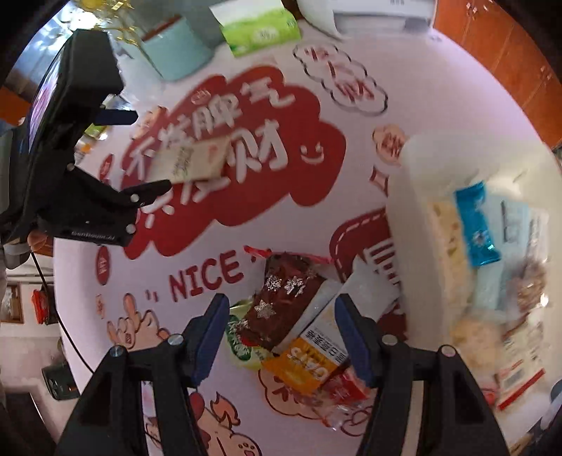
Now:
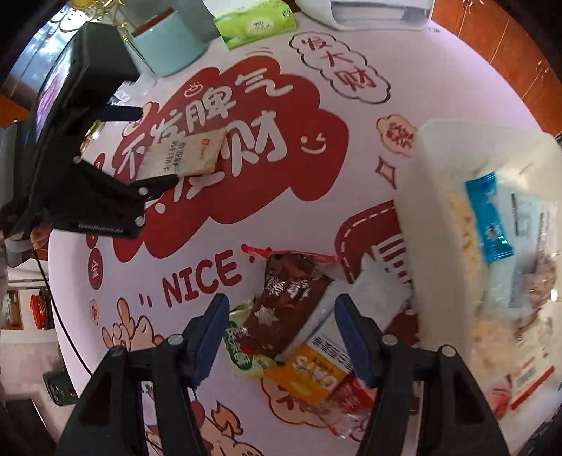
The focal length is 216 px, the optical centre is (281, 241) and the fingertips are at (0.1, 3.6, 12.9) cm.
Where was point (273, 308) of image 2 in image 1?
[271, 303]
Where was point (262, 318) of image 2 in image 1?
[261, 312]
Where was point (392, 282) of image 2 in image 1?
[381, 283]
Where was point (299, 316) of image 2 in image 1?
[294, 312]
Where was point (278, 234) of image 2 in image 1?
[278, 236]
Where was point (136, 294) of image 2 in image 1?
[143, 289]
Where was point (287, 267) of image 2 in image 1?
[284, 266]
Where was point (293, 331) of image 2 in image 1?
[288, 325]
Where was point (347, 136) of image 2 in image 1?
[345, 146]
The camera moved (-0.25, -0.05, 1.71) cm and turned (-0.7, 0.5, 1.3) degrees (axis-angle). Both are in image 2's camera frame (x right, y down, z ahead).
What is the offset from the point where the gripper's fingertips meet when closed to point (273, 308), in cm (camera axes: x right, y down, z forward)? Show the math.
Same point in image 1: (271, 303)
Lens distortion: small
With the camera's turn undone = (271, 303) rotated by (0.7, -0.5, -1.3) degrees = (271, 300)
Shift in y = 300 − 308 = -8 px, too small to triangulate
Depth by eye ≈ 13.9 cm
Right of the camera ≈ -0.5 cm
Down from the camera ≈ 4.5 cm
From the fingertips = (right, down, depth) − fingertips = (-0.5, 4.5, 13.9) − (0.1, 3.6, 12.9) = (-0.6, 0.9, 1.0) cm
Would the fingertips close on that exact spot? maybe
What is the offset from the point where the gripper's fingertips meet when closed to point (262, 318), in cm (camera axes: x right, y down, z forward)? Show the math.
Same point in image 1: (261, 312)
Lens distortion: small
With the camera's turn undone = (261, 312) rotated by (0.7, -0.5, -1.3) degrees = (261, 310)
Shift in y = 310 − 318 = -8 px, too small to triangulate
Depth by eye ≈ 14.0 cm
Right of the camera ≈ -1.3 cm
Down from the camera ≈ 5.3 cm
From the fingertips = (right, down, depth) − fingertips = (-1.3, 5.3, 14.0) − (0.1, 3.6, 12.9) = (-1.4, 1.7, 1.1) cm
Would the fingertips close on that exact spot? no
